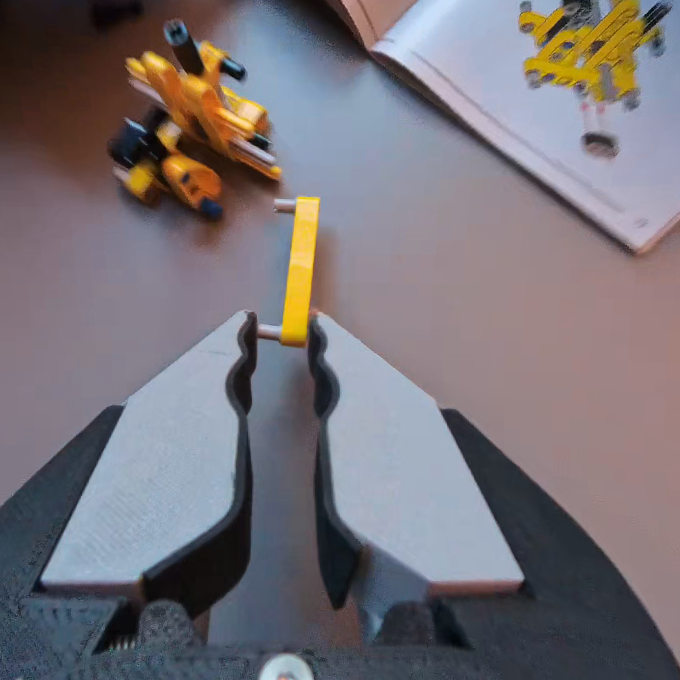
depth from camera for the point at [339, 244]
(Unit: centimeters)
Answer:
17.6 centimeters.
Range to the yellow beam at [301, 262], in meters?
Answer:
0.155 meters.
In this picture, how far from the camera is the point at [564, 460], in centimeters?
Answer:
15.3 centimeters.
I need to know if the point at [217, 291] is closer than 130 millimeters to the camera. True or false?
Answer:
False.
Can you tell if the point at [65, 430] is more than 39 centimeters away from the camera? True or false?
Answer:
False.
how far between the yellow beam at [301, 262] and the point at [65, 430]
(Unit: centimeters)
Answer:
11.7 centimeters.
